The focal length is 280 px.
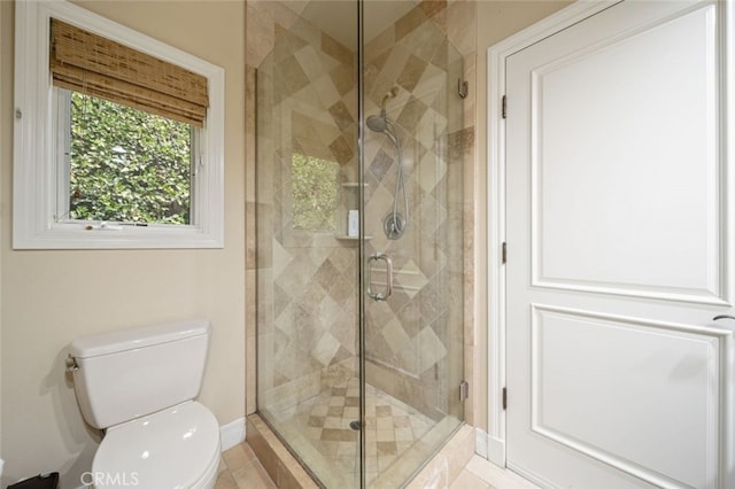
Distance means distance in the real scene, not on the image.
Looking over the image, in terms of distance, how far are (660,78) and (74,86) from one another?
2.32 m

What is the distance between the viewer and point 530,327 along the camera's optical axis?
139 cm

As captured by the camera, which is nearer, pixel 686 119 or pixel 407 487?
pixel 686 119

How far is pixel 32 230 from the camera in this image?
3.53 feet

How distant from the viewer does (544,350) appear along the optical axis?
1347 millimetres

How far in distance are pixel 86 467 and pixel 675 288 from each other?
2470 millimetres

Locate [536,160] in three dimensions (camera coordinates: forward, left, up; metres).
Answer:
(1.35, -0.82, 0.41)

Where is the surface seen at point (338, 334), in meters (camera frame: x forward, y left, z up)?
(1.83, 0.19, -0.59)

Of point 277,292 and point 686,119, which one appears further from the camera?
point 277,292

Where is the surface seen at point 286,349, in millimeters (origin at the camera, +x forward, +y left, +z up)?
(1680, 487, -632)

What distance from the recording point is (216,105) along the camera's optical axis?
1544mm

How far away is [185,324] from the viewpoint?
1335 millimetres

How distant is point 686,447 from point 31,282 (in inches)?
100

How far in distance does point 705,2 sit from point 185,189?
7.54 feet

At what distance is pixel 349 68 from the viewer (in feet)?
4.49

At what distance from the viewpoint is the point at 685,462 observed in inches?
40.7

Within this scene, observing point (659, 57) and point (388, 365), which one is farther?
point (388, 365)

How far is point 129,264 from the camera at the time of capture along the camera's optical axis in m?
1.28

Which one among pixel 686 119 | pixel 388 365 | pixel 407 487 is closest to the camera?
pixel 686 119

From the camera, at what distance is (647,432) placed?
3.62 feet

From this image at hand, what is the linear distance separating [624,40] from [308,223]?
165 centimetres

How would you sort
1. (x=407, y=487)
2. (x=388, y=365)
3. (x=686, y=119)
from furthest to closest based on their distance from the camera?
(x=388, y=365) > (x=407, y=487) > (x=686, y=119)

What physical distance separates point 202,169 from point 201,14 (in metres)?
0.82
